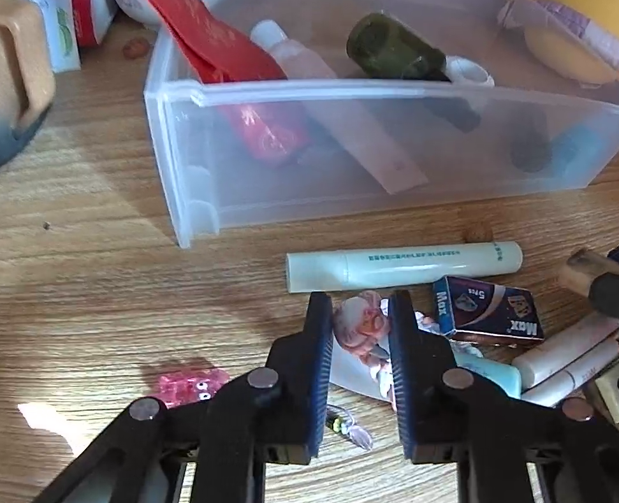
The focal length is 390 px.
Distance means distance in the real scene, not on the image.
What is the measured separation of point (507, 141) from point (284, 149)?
0.10 metres

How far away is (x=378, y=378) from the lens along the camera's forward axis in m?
0.12

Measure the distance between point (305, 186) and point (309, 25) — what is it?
15.7cm

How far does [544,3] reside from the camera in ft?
0.78

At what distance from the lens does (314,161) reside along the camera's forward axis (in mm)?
137

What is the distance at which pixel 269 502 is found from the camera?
0.367ft

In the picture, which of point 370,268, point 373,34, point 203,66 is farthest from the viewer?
point 373,34

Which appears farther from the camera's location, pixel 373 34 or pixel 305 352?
pixel 373 34

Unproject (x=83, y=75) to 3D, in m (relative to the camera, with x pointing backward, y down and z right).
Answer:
(-0.213, -0.111, -0.158)

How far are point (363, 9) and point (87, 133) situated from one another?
0.644 ft

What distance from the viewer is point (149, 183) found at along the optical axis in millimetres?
174

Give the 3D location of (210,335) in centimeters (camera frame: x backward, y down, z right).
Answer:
(-14.2, 3.2, -3.8)

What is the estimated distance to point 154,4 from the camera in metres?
0.10

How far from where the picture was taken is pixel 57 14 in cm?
17.6

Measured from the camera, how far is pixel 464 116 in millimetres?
130

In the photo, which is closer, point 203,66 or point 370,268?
point 203,66

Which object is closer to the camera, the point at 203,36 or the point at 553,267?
the point at 203,36

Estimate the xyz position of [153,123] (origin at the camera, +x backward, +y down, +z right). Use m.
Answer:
(-0.101, -0.035, -0.045)

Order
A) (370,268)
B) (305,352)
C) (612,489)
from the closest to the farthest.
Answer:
(612,489) < (305,352) < (370,268)

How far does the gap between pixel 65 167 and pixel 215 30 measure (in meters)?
0.11

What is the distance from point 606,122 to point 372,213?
0.13m

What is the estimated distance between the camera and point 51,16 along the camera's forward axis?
0.17 metres

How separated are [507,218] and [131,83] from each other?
9.35 inches
